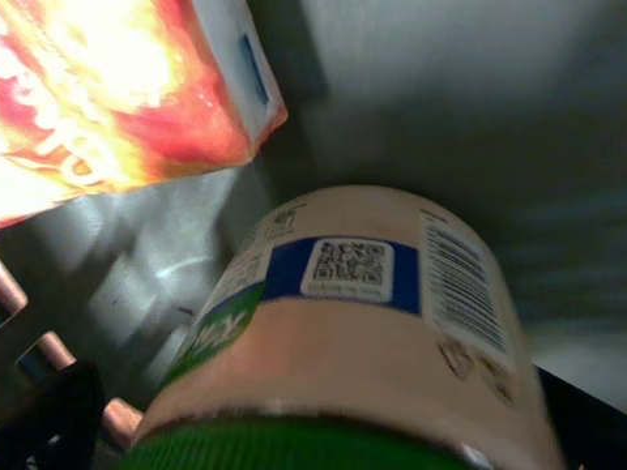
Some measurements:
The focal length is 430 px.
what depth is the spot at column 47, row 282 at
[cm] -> roughly 11.5 centimetres
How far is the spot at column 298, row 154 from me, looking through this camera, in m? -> roughly 0.096 metres
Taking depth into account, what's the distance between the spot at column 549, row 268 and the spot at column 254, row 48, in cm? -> roughly 8.1 centimetres
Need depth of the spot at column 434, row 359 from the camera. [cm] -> roughly 5.9 centimetres
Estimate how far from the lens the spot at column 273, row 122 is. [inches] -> roughly 3.1 inches
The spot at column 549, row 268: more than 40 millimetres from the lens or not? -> yes
